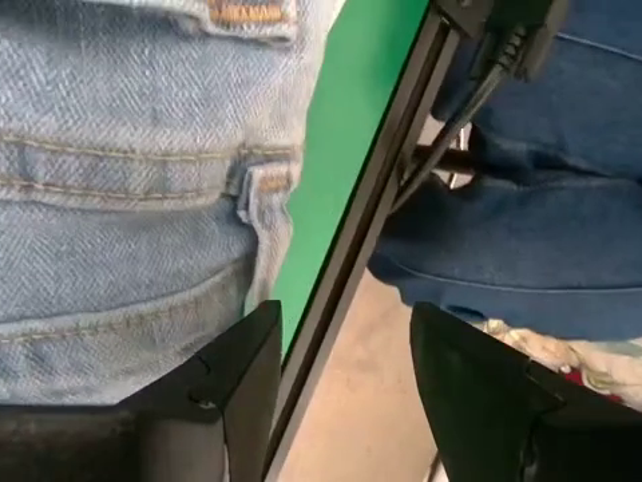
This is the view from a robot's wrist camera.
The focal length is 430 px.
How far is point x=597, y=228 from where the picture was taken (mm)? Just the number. 497
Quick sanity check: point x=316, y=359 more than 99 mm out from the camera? yes
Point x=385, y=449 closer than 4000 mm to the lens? yes
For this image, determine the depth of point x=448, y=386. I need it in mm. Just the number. 83
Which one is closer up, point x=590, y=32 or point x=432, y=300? point x=590, y=32
